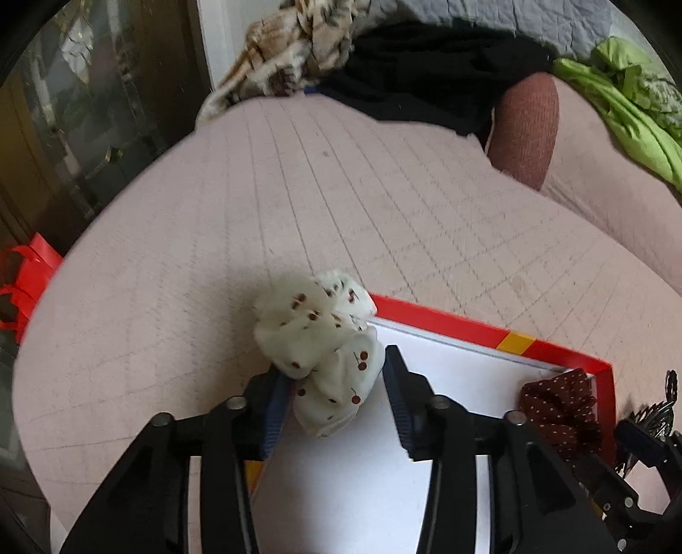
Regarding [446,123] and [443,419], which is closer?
[443,419]

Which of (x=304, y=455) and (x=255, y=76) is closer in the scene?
(x=304, y=455)

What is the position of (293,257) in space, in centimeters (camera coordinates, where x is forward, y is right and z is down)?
(21.2, -3.7, -2.2)

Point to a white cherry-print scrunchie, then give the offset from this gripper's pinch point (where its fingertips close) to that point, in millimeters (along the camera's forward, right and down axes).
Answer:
(319, 341), offset (-43, -6, -15)

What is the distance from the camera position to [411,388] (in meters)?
0.082

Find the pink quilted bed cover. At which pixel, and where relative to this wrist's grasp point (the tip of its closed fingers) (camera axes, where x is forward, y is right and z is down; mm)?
(299, 191), offset (133, -42, -134)

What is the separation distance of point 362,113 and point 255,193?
0.810 feet

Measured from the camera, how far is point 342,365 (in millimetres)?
84

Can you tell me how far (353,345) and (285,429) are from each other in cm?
8.5

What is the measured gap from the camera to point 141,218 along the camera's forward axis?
0.833 feet

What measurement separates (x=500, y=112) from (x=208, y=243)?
48.2cm

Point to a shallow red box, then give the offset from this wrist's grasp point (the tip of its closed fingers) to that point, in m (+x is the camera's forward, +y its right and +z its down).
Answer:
(481, 330), offset (0.018, 0.091, -0.006)

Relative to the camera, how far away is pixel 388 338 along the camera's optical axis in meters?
0.167

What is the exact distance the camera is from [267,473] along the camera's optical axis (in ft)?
0.377

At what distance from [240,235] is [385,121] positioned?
29.6 centimetres

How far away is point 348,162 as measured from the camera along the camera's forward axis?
0.960 feet

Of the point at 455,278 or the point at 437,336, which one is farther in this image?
the point at 455,278

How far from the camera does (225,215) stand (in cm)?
24.4

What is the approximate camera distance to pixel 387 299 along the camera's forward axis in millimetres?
156

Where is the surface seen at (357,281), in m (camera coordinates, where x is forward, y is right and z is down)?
(0.200, 0.014, -0.003)
